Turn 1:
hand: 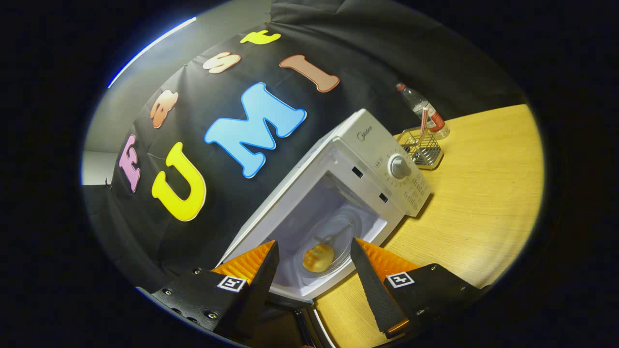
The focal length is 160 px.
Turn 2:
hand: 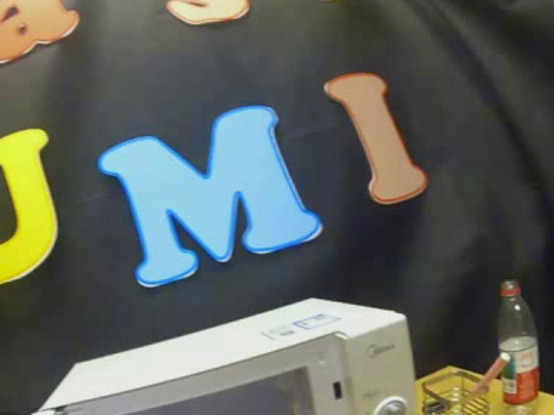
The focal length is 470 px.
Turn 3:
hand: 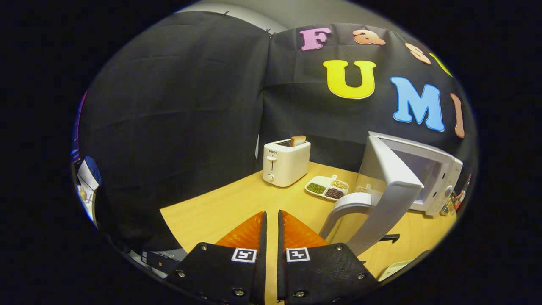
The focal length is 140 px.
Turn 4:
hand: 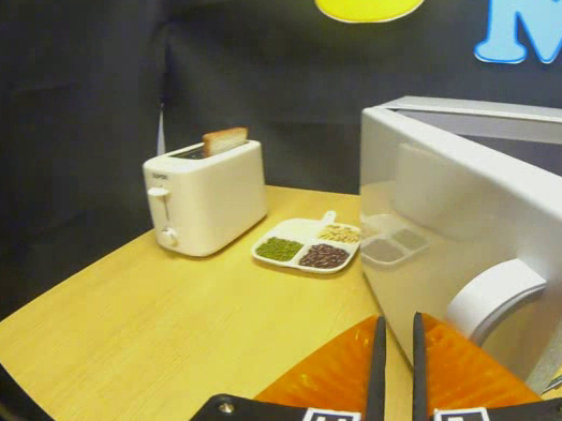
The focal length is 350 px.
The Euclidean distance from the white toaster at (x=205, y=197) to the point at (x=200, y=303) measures 174 mm.
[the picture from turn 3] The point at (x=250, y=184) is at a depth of 524 mm.
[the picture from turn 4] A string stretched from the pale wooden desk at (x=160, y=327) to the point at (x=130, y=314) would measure 60 mm.
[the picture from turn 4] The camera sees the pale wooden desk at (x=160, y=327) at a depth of 400 mm.
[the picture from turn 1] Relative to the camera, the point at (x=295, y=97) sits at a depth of 541 mm.
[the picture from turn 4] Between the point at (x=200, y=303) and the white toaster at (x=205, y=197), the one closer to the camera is the point at (x=200, y=303).
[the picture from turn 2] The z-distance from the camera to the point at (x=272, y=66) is 929 mm.
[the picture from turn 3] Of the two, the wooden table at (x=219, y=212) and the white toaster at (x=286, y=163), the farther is the white toaster.
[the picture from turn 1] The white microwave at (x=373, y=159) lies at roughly 206 mm from the camera.
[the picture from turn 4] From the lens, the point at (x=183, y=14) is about 822 mm away.
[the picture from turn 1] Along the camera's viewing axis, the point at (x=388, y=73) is 519 mm out.
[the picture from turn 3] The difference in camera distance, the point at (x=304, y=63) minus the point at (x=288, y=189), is 172 mm.
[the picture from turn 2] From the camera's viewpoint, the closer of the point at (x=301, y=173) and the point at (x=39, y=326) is the point at (x=39, y=326).
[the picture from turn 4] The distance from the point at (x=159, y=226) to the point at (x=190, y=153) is 140 mm.
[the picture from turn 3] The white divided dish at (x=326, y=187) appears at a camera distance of 487 mm.
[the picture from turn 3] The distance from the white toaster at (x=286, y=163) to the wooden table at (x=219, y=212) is 274 mm.
